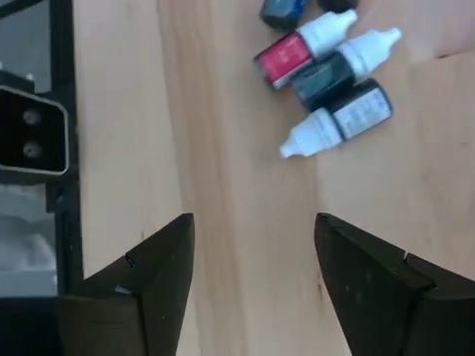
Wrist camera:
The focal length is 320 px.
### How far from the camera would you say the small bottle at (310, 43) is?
140 millimetres.

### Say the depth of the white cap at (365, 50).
133 millimetres.

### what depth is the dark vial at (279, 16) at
147 millimetres.

